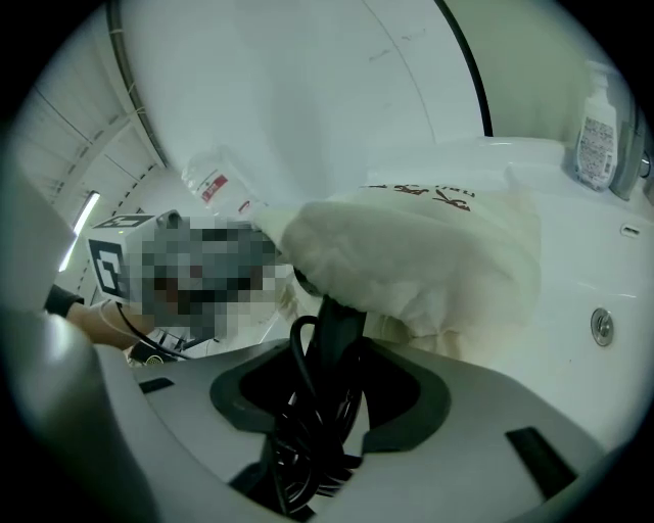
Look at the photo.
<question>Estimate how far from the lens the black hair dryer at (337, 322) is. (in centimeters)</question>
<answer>Roughly 9.3 centimeters</answer>
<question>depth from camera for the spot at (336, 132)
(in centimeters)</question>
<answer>Roughly 32.3 centimeters</answer>
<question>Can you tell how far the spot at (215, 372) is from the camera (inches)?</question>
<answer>Roughly 1.9 inches</answer>
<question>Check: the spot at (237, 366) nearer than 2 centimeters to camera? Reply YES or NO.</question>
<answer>NO</answer>
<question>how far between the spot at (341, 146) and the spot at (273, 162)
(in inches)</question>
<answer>Roughly 14.2 inches</answer>
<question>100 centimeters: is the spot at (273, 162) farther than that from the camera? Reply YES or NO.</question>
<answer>NO</answer>
